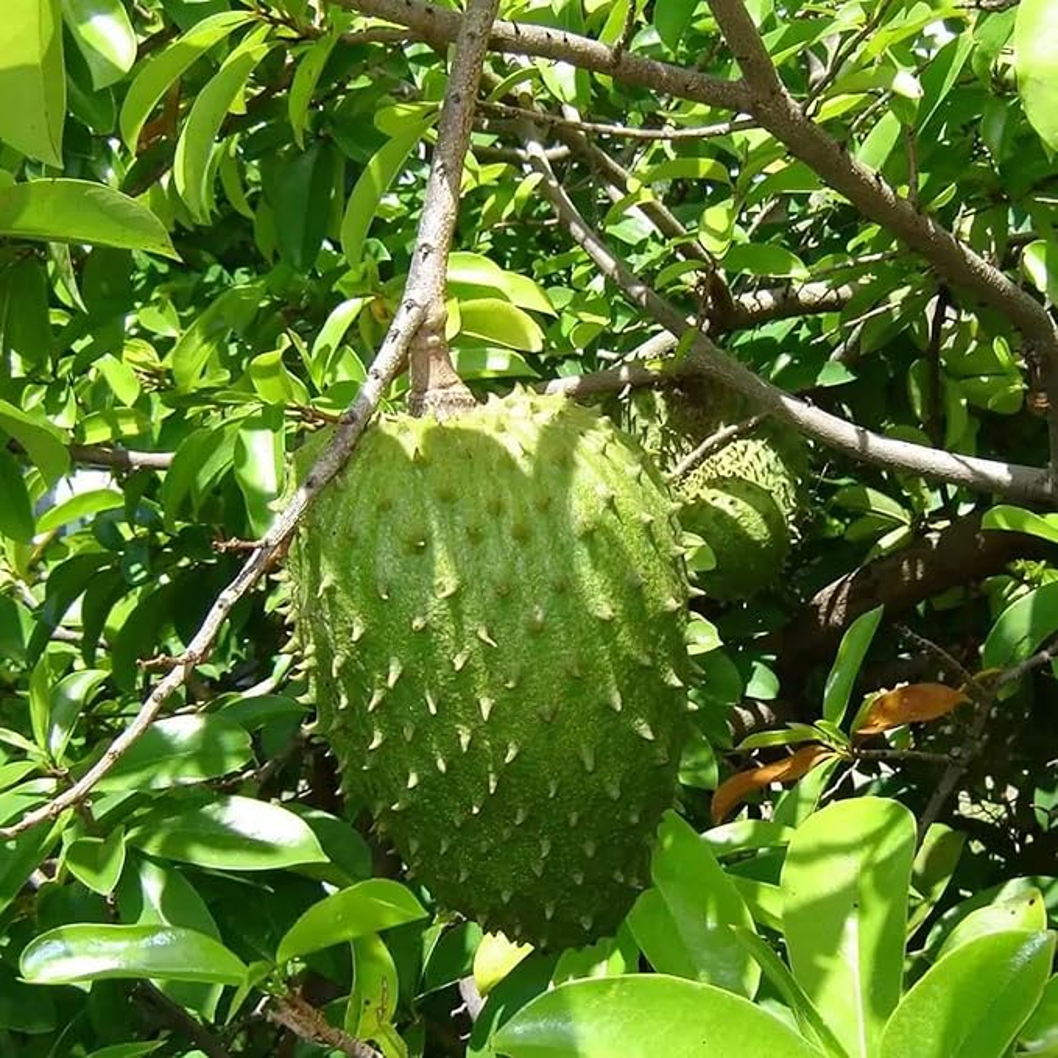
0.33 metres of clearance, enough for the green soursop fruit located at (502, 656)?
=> Yes.
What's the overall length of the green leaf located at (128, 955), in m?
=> 0.08
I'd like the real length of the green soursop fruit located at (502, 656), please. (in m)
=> 0.22
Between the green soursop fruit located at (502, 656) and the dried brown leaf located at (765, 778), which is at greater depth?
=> dried brown leaf
